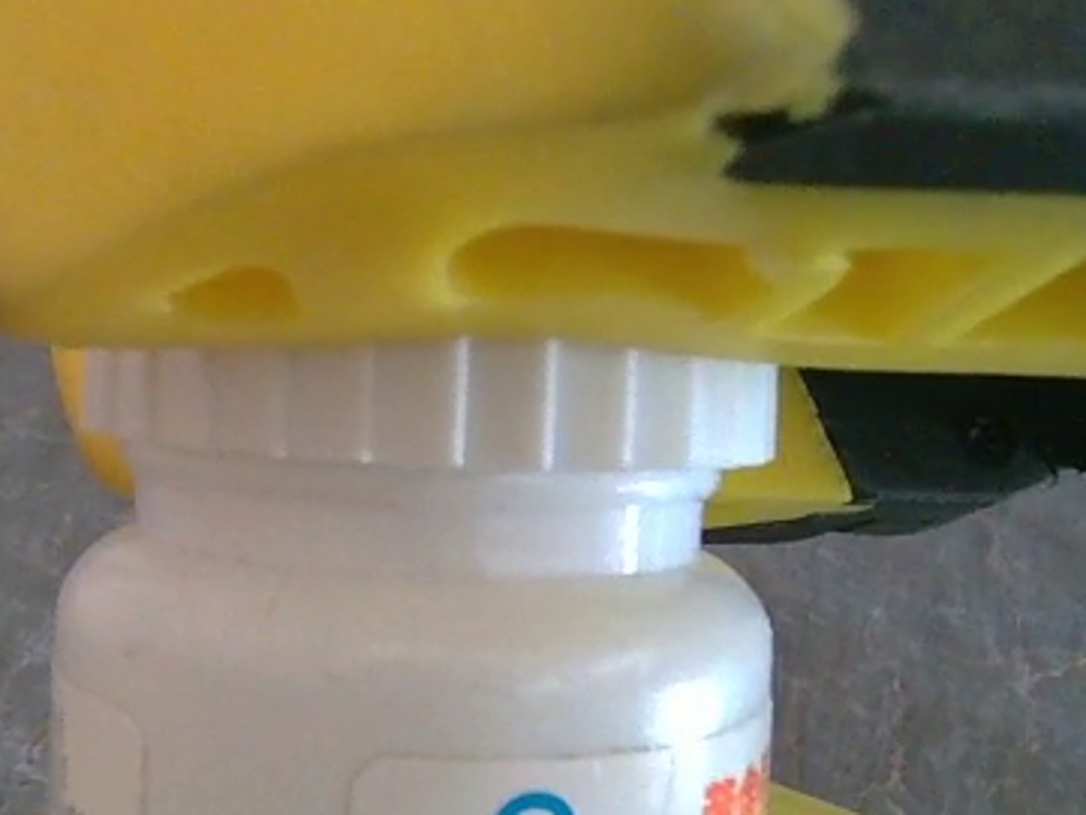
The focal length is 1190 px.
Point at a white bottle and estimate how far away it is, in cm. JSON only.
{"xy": [413, 684], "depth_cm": 5.5}
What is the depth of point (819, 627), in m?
0.46
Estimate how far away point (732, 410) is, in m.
0.07
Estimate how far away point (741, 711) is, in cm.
6.4
